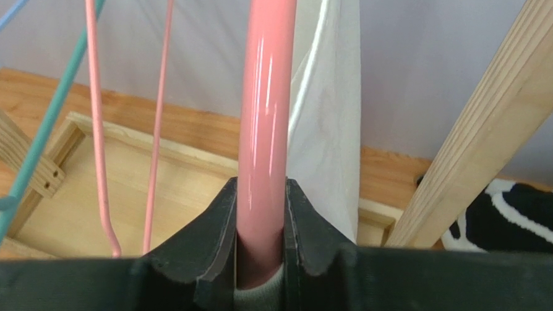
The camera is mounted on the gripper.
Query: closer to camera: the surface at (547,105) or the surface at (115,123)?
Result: The surface at (547,105).
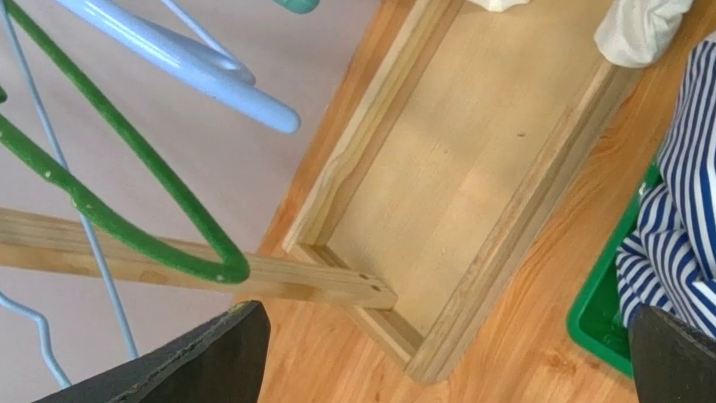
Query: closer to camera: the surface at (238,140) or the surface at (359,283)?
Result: The surface at (359,283).
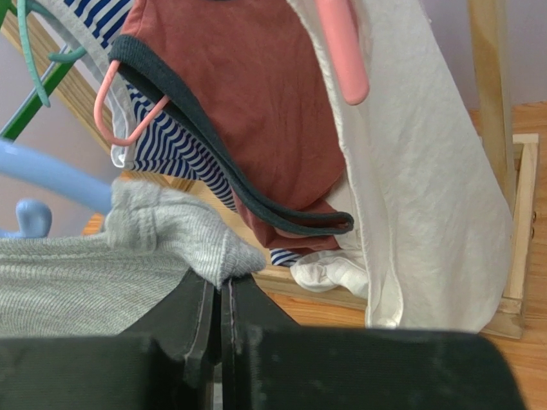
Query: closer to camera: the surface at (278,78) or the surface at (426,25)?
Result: The surface at (426,25).
